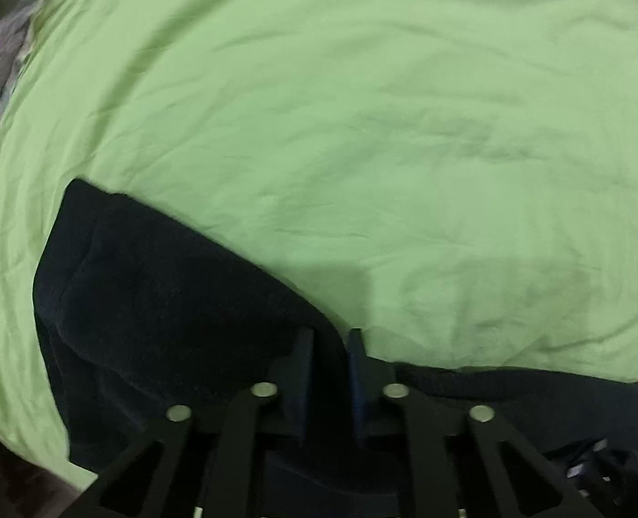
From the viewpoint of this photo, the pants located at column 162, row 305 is 5 inches away.
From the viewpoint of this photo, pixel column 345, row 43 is 6 inches away.
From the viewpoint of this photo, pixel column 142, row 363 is 5 inches away.
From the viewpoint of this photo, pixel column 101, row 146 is 6 inches away.
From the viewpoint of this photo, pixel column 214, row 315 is 5 inches away.
